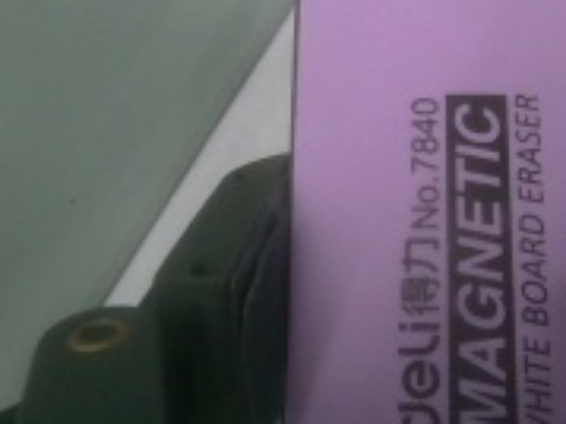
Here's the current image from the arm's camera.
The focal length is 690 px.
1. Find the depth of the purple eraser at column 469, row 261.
It's about 0.078 meters away.
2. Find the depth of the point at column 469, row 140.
It's about 0.080 meters away.
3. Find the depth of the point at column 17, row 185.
It's about 0.117 meters away.
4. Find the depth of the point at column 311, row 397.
It's about 0.078 meters away.
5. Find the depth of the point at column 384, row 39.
It's about 0.084 meters away.
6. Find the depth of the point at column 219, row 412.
It's about 0.072 meters away.
